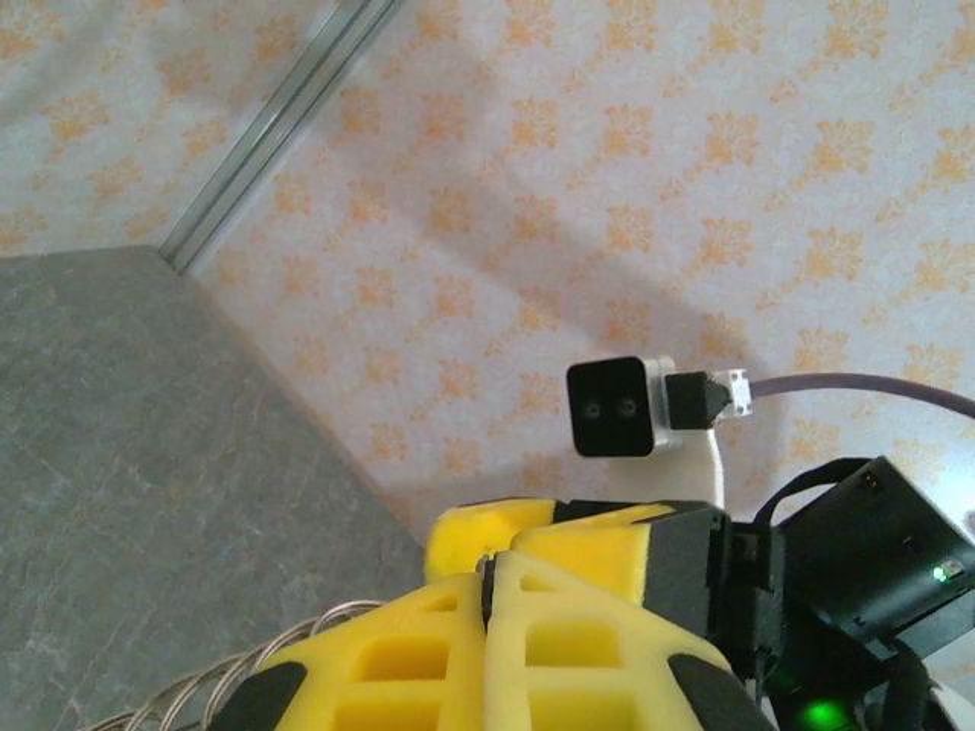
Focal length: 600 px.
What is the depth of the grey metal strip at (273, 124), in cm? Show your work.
Real span ≈ 3.8 cm
Edge pixels: (260, 114), (290, 137)
Apparent span = √((290 − 260)² + (137 − 114)²) = 38 px
Distance = focal length × real span ÷ apparent span = 600 × 3.8 ÷ 38 = 60.0 cm
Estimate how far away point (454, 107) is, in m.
0.611
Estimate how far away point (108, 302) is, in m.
0.587
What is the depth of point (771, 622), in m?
0.195
